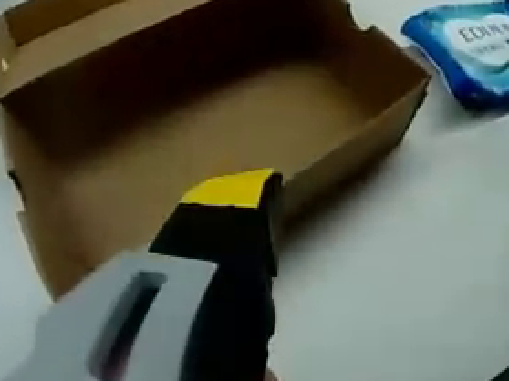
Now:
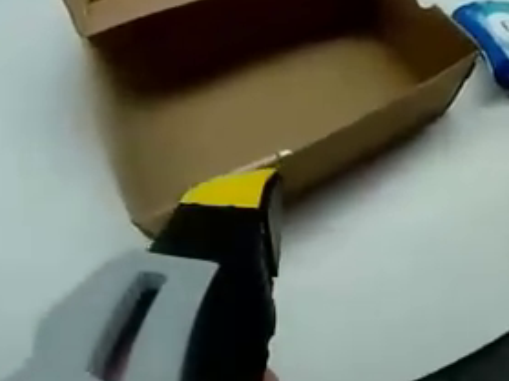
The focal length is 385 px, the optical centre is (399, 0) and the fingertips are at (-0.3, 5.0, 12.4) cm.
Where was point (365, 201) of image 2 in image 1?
[323, 249]
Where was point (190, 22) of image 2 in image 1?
[113, 66]
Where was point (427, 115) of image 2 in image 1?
[380, 150]
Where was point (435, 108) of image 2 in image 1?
[388, 141]
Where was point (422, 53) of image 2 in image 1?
[367, 80]
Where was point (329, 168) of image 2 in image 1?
[282, 217]
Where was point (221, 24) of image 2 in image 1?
[141, 67]
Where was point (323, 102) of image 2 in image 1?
[260, 146]
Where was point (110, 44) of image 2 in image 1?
[25, 104]
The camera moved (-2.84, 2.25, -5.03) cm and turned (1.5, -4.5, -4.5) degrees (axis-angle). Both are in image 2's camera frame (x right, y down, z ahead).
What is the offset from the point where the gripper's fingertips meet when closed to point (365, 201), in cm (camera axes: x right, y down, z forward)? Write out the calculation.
Match in image 1: (323, 249)
Lens distortion: too large to triangulate
Depth by eye ≈ 28.1 cm
Right of the camera ≈ -2.7 cm
Down from the camera ≈ 16.2 cm
Offset = (right, down, depth) − fingertips = (-2.7, 16.2, 28.1) − (-0.3, 5.0, 12.4) = (-2.4, 11.2, 15.7) cm
If I closed now, would that point be between the fingertips? no
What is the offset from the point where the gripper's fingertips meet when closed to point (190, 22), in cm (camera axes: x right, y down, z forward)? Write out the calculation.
Match in image 1: (113, 66)
Lens distortion: too large to triangulate
Depth by eye ≈ 28.9 cm
Right of the camera ≈ -17.5 cm
Down from the camera ≈ 1.8 cm
Offset = (right, down, depth) − fingertips = (-17.5, 1.8, 28.9) − (-0.3, 5.0, 12.4) = (-17.2, -3.2, 16.5) cm
If I closed now, would that point be between the fingertips? no
